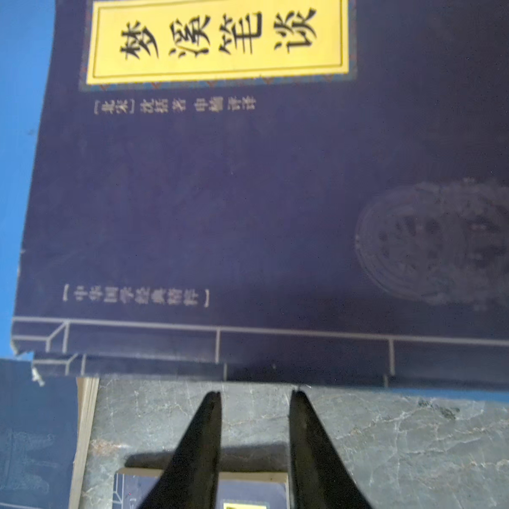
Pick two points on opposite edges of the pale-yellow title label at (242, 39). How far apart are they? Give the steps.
Real size ~ 8.8 cm
Edge pixels: (90, 42), (348, 37)
Apparent size = sqrt((348 - 90)**2 + (42 - 37)**2) = 258 px
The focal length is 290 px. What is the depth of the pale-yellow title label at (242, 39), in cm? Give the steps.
Distance from the camera = focal length * real size / apparent size = 290 * 8.8 / 258 = 9.9 cm
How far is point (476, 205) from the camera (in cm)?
7.9
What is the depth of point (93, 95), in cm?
9.8
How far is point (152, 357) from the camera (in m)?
0.083
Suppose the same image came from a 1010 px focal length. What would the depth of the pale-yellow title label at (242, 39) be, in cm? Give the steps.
Distance from the camera = focal length * real size / apparent size = 1010 * 8.8 / 258 = 34.4 cm
